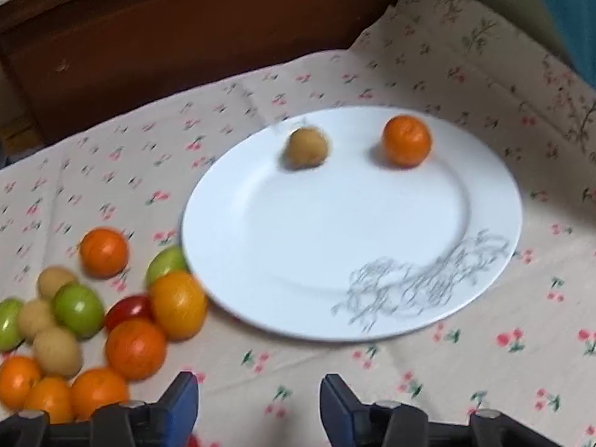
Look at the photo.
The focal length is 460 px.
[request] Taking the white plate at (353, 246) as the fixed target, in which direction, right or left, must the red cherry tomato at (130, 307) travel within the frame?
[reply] right
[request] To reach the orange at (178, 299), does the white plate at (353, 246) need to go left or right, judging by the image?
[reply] left
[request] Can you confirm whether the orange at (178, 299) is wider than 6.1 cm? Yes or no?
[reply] no
